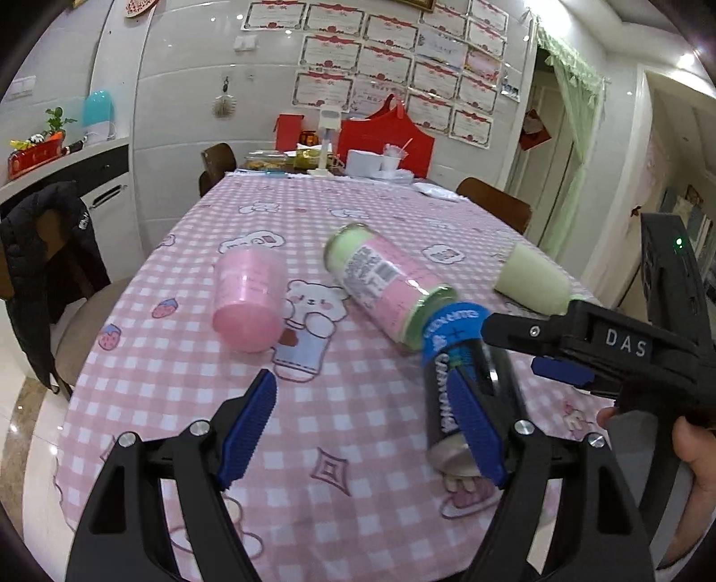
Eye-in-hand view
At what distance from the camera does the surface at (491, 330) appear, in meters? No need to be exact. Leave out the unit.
0.14

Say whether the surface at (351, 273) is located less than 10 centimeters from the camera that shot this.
no

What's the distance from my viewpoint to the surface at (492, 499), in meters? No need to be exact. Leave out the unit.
0.13

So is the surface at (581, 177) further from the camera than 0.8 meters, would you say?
yes

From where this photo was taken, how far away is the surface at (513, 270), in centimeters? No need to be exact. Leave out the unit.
32

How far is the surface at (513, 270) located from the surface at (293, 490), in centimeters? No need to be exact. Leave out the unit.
34

